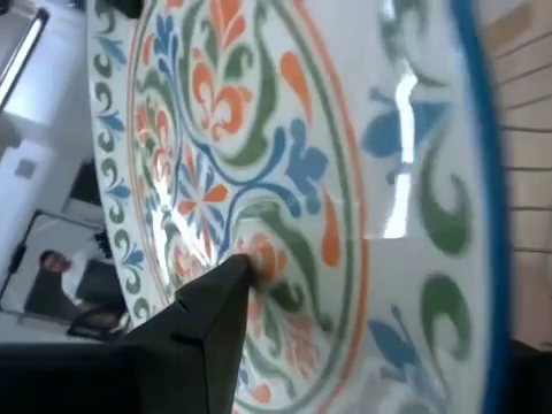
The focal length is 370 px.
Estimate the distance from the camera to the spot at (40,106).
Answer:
3.50 meters.
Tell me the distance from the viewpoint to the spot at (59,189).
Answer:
3.52 meters.
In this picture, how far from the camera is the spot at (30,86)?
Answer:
3.44 meters.
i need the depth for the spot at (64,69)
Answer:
3.58 meters.
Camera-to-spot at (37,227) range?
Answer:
3.28 meters.
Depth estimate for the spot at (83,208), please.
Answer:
3.56 meters.
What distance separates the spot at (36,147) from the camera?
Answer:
3.48 meters.
